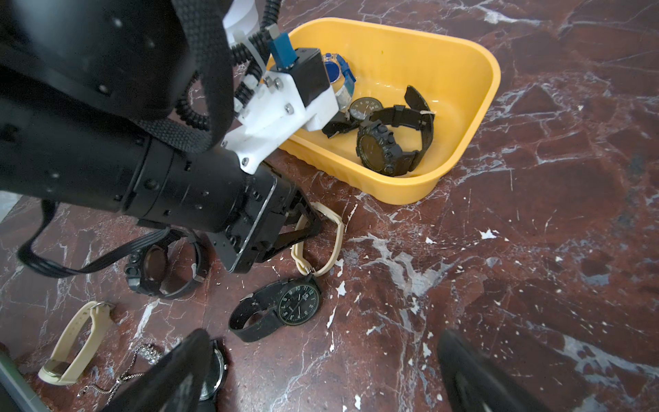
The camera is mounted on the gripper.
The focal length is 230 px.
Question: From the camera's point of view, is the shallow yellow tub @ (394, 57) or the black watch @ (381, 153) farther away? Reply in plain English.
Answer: Depth comparison of the black watch @ (381, 153) and the shallow yellow tub @ (394, 57): the farther is the shallow yellow tub.

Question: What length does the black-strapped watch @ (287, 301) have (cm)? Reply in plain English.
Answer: Along its longest axis, the black-strapped watch @ (287, 301) measures 9.0 cm.

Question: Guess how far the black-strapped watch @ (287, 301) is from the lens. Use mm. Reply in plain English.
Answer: The black-strapped watch @ (287, 301) sits 203 mm from the camera.

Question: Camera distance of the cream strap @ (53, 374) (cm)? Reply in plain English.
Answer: Relative to the camera, the cream strap @ (53, 374) sits at a depth of 22.7 cm.

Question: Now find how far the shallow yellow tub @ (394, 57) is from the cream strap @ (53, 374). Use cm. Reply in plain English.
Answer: Measured in 3D, the distance from the cream strap @ (53, 374) to the shallow yellow tub @ (394, 57) is 47.4 cm.

